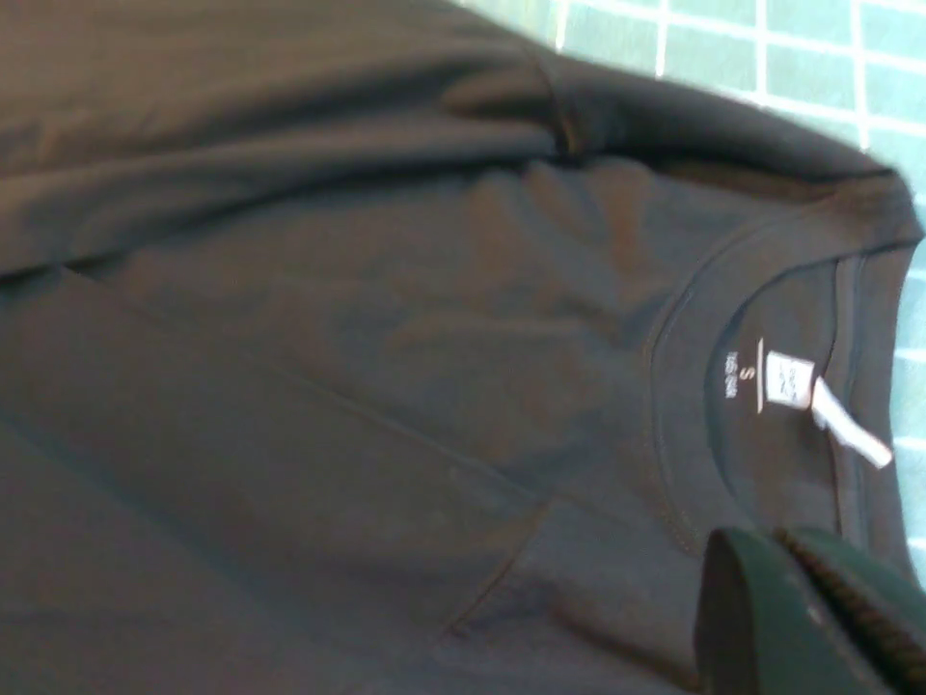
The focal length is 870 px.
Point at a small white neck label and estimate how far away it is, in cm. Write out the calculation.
Pixel: (789, 379)
Opposite edges: (764, 375), (813, 386)
Size in the image = √((813 − 764)² + (386 − 375)²) = 50 px
Physical size ≈ 2.0 cm
Distance = focal length × physical size / size in the image = 870 × 2.0 / 50 = 34.8 cm
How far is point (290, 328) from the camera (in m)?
0.341
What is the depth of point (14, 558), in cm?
29.6
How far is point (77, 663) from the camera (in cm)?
28.6
